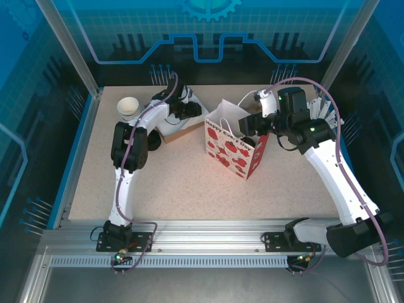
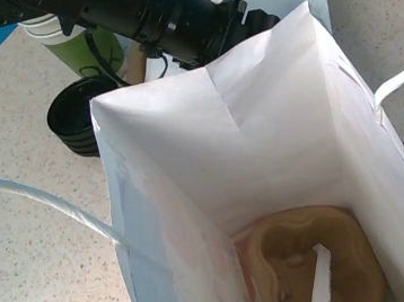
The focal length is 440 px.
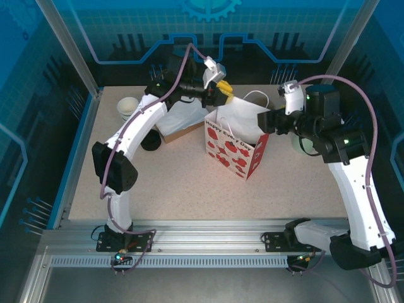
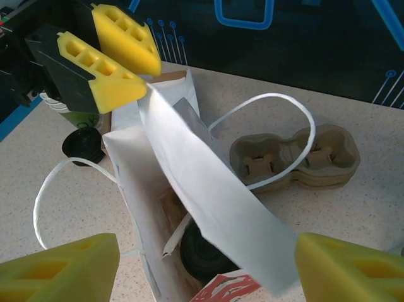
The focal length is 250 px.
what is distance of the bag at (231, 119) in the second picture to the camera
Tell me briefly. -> Looks like 0.232 metres.
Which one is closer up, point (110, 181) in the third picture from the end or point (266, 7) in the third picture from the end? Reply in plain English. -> Point (110, 181) in the third picture from the end, it seems.
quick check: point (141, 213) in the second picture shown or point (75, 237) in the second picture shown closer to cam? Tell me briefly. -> Point (141, 213) in the second picture shown.
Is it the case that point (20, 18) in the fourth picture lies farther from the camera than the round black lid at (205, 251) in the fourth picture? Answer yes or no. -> No
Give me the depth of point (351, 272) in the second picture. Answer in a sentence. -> I'd estimate 0.354 metres.
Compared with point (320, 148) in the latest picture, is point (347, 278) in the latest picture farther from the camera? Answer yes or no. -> No
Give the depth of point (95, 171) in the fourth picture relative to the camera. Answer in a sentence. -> It's roughly 0.588 metres from the lens.
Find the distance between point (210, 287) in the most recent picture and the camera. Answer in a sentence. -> I'd estimate 0.202 metres.
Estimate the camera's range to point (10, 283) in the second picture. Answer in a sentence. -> I'd estimate 0.502 metres.
